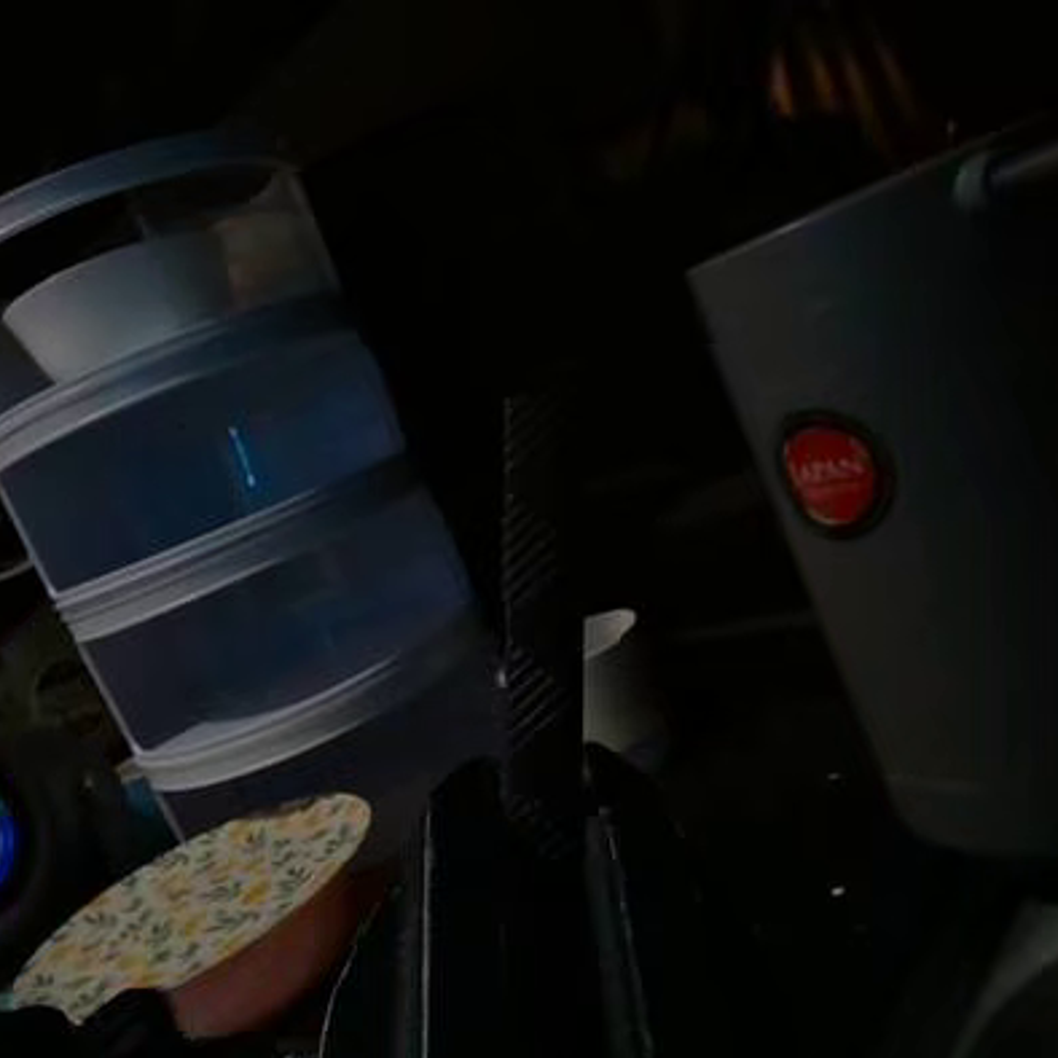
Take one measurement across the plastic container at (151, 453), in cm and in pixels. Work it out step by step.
Physical size ≈ 22.0 cm
Endpoints: (12, 510), (373, 363)
Apparent size = √((373 − 12)² + (510 − 363)²) = 390 px
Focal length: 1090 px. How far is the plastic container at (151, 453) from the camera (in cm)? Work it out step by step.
Distance from the camera = focal length × physical size ÷ apparent size = 1090 × 22.0 ÷ 390 = 61.5 cm
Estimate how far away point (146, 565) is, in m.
0.57
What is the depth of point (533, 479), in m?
0.10
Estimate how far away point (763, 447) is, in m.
0.37
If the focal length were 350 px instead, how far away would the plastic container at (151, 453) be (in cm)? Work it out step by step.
Distance from the camera = focal length × physical size ÷ apparent size = 350 × 22.0 ÷ 390 = 19.7 cm
